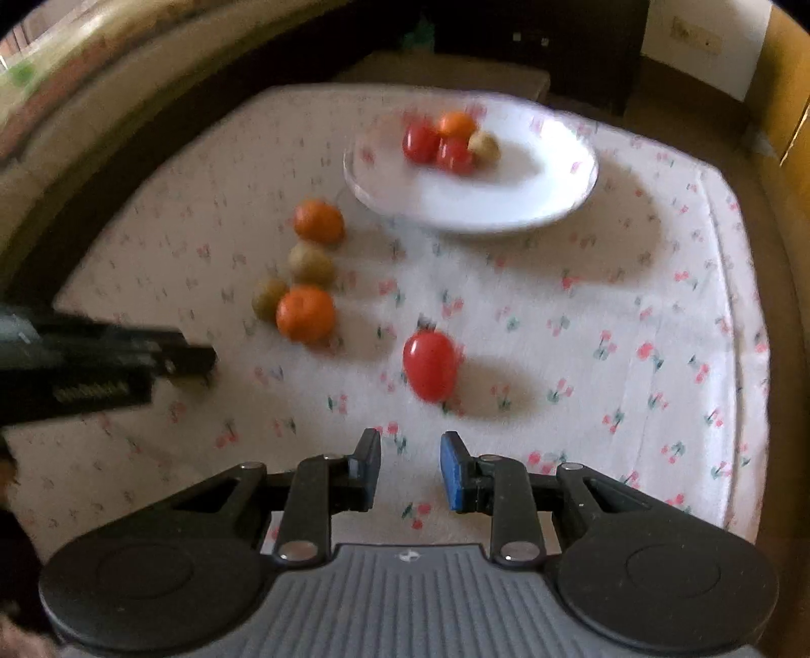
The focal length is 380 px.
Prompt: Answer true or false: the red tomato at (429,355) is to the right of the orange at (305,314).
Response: true

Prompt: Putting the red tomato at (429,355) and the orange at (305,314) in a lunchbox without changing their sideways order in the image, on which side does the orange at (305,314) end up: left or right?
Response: left

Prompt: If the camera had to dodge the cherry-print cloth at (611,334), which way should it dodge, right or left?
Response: left

